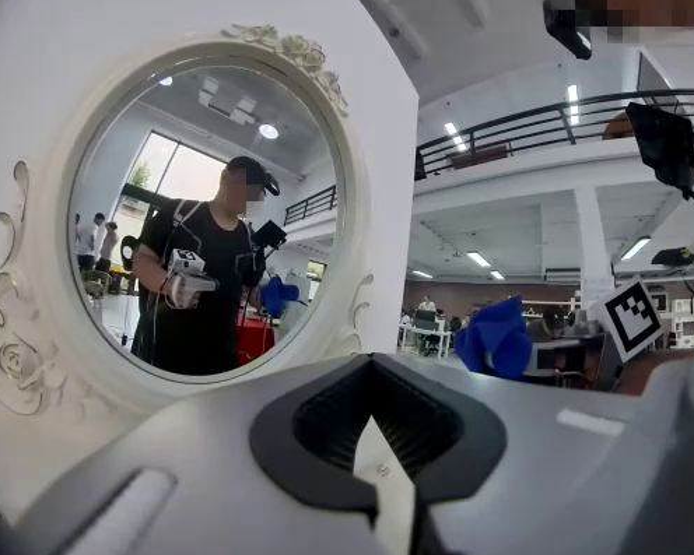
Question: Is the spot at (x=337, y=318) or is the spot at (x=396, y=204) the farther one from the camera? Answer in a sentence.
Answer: The spot at (x=396, y=204) is further away.

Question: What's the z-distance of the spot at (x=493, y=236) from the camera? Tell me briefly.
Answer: Around 327.6 cm.

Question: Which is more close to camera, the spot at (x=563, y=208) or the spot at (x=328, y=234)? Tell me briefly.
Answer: The spot at (x=328, y=234).

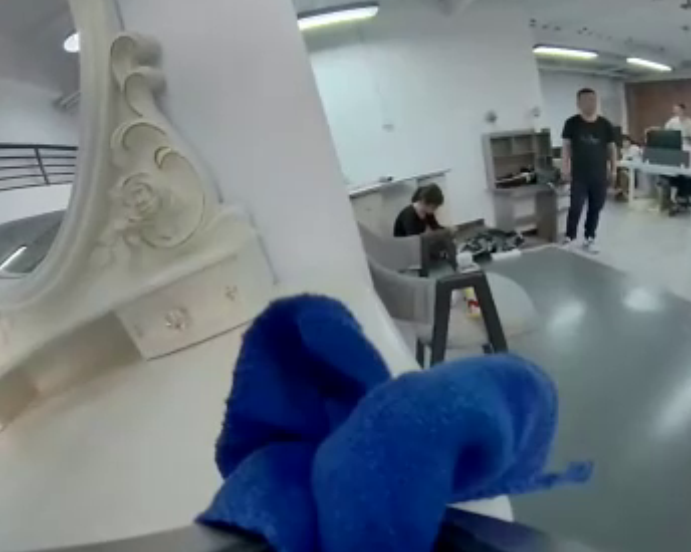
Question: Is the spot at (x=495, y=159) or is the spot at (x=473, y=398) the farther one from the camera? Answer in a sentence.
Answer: The spot at (x=495, y=159) is further away.

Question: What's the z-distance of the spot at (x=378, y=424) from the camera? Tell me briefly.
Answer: Around 6.7 cm.

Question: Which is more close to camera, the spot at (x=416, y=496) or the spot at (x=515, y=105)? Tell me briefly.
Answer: The spot at (x=416, y=496).

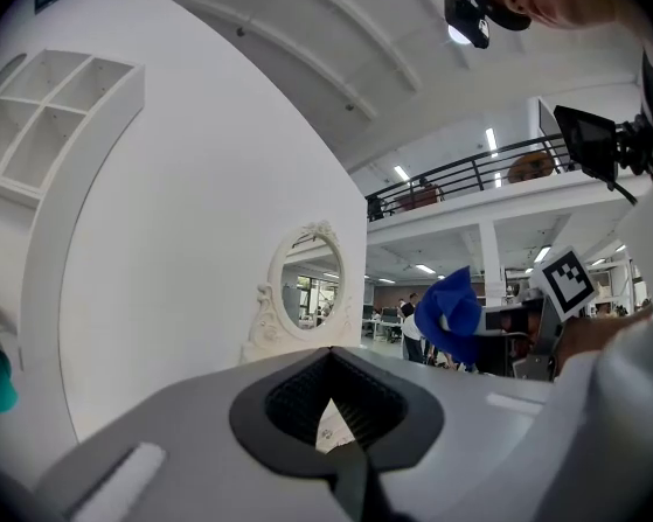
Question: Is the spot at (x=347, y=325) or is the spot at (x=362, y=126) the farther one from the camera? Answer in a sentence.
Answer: The spot at (x=362, y=126) is further away.

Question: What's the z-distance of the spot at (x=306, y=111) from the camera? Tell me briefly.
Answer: Around 382.9 cm.

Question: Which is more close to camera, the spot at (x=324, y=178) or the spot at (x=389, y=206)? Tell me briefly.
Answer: The spot at (x=324, y=178).

